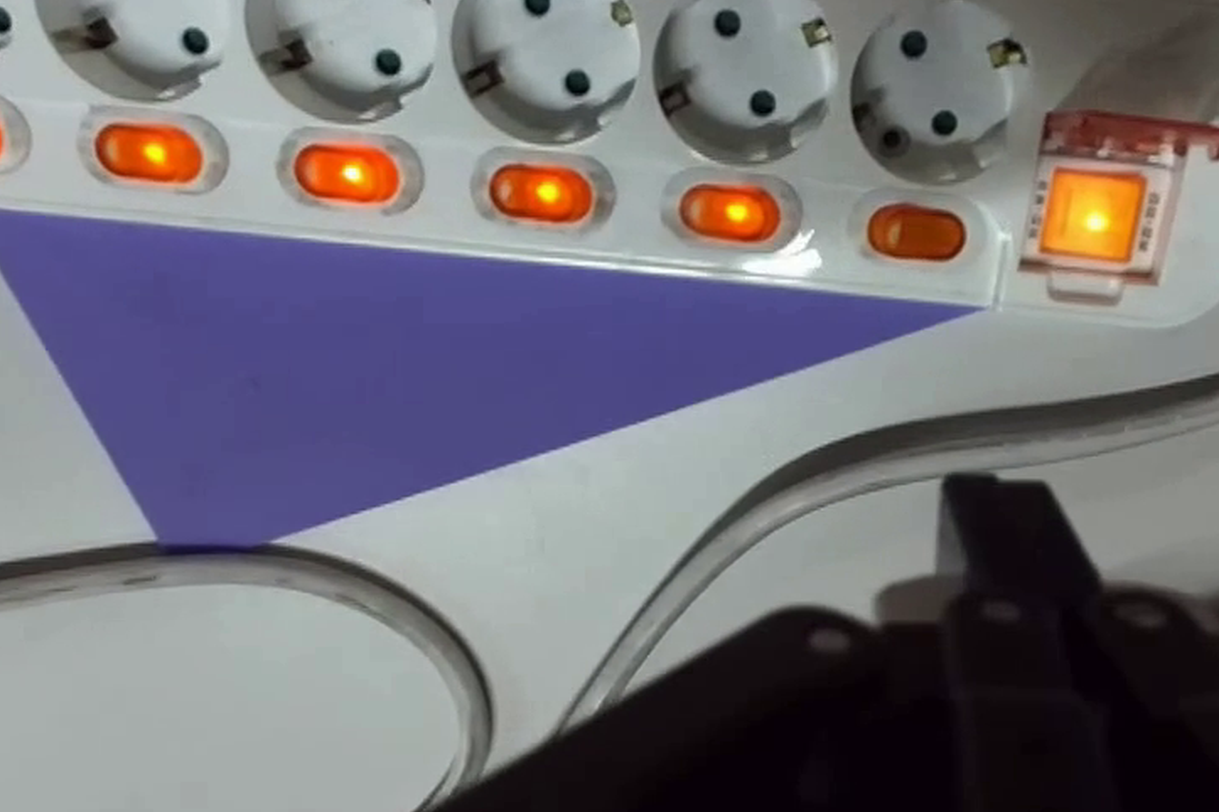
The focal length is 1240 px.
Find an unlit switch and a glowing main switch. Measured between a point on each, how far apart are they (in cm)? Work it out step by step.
Unlit switch: pixel (916, 229), depth ≈ 27.8 cm
Glowing main switch: pixel (1093, 214), depth ≈ 27.3 cm
Offset across the image ≈ 3.9 cm
Depth offset = 27.8 - 27.3 = 0.5 cm
Total distance = √(offset across the image² + depth offset²) = √(3.9² + 0.5²) = 3.9 cm
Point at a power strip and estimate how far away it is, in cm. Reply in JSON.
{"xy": [518, 90], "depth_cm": 27.8}
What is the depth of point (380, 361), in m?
0.326
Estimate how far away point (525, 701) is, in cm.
36.9
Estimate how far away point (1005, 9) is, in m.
0.260
